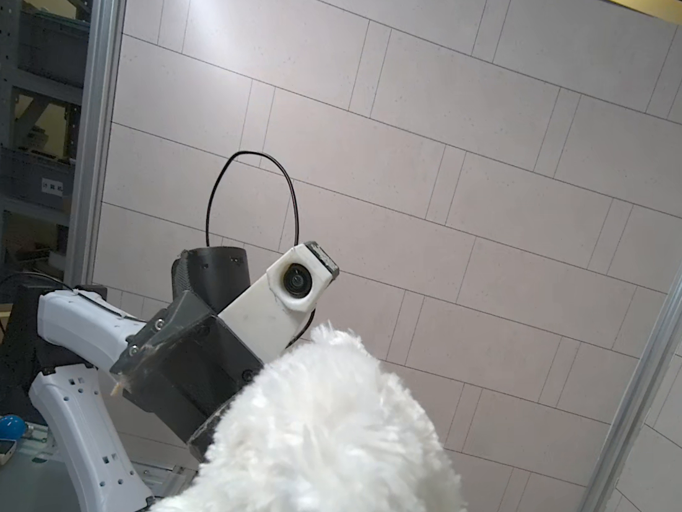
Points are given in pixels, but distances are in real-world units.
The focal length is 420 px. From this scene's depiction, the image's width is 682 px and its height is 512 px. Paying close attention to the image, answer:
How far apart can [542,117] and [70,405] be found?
2.650 feet

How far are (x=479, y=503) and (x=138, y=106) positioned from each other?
922 millimetres

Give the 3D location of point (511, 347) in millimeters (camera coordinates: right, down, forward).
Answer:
(324, 166, 761)

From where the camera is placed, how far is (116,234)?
0.75m

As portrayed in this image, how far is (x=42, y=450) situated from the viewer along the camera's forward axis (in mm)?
717

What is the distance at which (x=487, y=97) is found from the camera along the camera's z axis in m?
0.75

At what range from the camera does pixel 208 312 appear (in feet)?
0.86

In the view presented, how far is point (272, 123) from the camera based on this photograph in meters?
0.74

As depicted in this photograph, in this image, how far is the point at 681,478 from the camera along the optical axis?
2.030 feet

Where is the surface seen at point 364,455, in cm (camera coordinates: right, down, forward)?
(0.5, 4.1, 8.5)

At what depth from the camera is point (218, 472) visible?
0.10 m

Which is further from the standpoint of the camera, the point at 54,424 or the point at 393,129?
the point at 393,129

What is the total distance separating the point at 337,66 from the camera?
29.28 inches

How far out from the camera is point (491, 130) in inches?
29.49

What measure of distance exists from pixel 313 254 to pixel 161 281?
1.827 feet

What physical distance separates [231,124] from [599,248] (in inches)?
26.71

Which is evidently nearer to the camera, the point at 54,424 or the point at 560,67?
the point at 54,424

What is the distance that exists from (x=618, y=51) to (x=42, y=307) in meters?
0.91

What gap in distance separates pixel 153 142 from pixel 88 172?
11.2cm

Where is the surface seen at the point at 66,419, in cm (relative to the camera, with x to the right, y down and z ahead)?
(-31.6, 17.8, 46.8)
